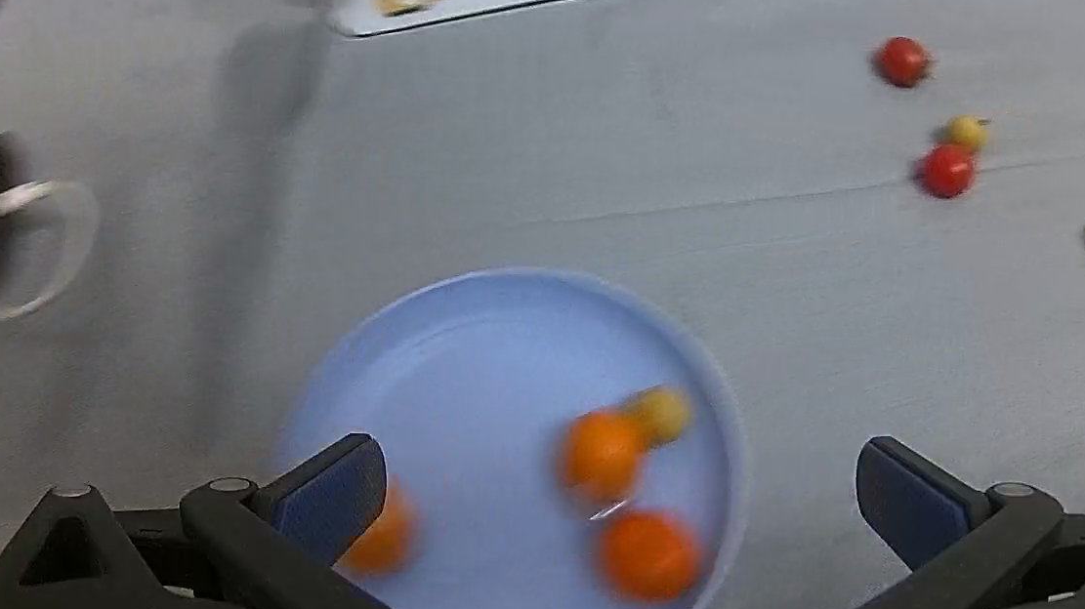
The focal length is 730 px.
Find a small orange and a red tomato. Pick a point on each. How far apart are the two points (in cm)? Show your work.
Small orange: at (605, 444), depth ≈ 27.6 cm
Red tomato: at (947, 172), depth ≈ 37.8 cm
Difference across the image ≈ 22.4 cm
Depth difference = 37.8 - 27.6 = 10.2 cm
Distance = sqrt(difference across the image^2 + depth difference^2) = sqrt(22.4^2 + 10.2^2) = 24.6 cm
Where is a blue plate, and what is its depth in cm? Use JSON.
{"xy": [470, 379], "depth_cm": 32.3}
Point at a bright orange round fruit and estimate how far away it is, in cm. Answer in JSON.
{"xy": [648, 554], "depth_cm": 25.4}
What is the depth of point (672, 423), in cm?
29.5
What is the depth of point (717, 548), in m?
0.264
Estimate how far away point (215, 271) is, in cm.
31.1
